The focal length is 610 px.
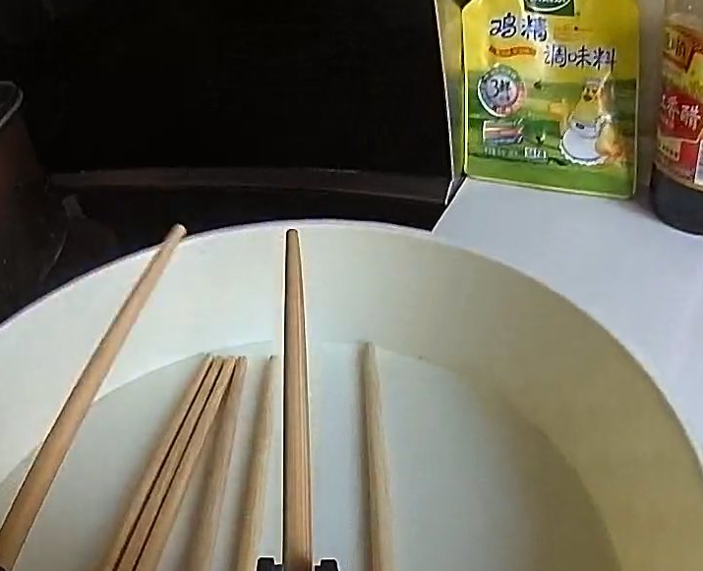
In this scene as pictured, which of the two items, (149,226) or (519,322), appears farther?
(149,226)

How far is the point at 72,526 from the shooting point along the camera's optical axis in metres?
0.207

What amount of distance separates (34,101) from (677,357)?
580 mm

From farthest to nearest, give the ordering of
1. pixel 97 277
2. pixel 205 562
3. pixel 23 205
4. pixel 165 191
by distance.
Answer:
1. pixel 165 191
2. pixel 23 205
3. pixel 97 277
4. pixel 205 562

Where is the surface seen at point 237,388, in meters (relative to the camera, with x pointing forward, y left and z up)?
(0.252, 0.048, -0.043)

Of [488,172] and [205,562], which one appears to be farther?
[488,172]

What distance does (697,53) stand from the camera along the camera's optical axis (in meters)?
0.298

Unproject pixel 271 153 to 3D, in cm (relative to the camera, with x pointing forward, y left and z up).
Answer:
(47.1, 6.0, 10.6)

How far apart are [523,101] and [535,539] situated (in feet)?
1.037

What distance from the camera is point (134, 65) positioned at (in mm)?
464

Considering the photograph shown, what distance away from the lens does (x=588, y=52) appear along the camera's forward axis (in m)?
0.378

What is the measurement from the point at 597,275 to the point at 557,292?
0.530 feet

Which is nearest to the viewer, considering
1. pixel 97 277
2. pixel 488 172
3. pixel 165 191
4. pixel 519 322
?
pixel 519 322

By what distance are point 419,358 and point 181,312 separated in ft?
0.352

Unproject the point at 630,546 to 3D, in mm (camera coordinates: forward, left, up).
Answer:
(164, -91, -77)

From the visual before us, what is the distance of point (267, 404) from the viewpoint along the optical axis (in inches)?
9.60

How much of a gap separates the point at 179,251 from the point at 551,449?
17.0 centimetres

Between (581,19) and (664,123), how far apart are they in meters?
0.092

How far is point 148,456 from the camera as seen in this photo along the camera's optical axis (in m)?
0.232

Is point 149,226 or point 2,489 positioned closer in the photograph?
point 2,489

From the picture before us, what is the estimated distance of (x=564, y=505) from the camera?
191 millimetres

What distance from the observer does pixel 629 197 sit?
1.322 feet

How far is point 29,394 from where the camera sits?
0.241 m
